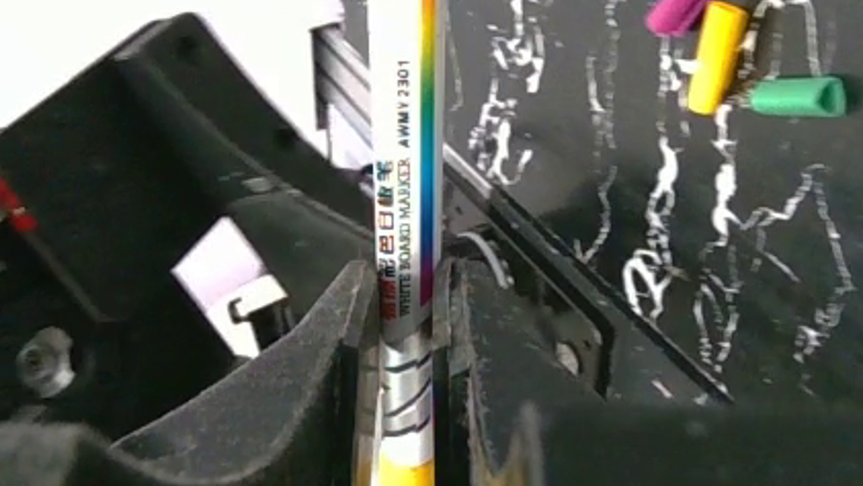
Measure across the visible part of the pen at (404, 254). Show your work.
Actual size ≈ 1.0 cm
Endpoints: (374, 254), (439, 254)
Size in pixels = 439 − 374 = 65 px
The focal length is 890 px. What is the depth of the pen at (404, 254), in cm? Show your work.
Depth = focal length × actual size / size in pixels = 890 × 1.0 / 65 = 13.7 cm
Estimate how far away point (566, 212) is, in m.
0.453
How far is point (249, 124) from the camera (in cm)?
21.2
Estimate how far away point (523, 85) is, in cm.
46.1
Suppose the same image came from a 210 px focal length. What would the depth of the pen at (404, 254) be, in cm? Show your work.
Depth = focal length × actual size / size in pixels = 210 × 1.0 / 65 = 3.2 cm
